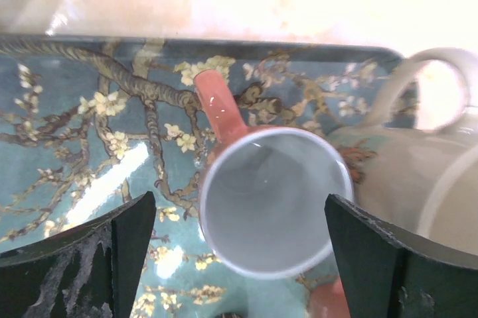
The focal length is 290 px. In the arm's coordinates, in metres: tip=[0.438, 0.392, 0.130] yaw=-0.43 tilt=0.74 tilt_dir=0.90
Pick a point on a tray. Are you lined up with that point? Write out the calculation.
Tray: pixel (46, 152)
Spot straight below the gripper: (218, 166)
Offset right in the picture ~ -0.130 m
Offset up in the picture ~ 0.014 m
Picture right, in the arm's axes = (cos(yaw), sin(yaw)) = (cos(-0.43), sin(-0.43)) = (0.909, -0.417)
Picture up, in the arm's axes = (-sin(yaw), cos(yaw)) = (0.417, 0.909)
Move = offset right * picture right + offset up * picture up = -0.130 * (0.909, -0.417) + 0.014 * (0.417, 0.909) = (-0.112, 0.067) m
Target = tip + move = (0.438, 0.392) + (-0.112, 0.067) = (0.326, 0.459) m
Distance to move = sqrt((-0.112)**2 + 0.067**2) = 0.131 m
Lined up (within 0.02 m)? 0.131 >= 0.02, so no
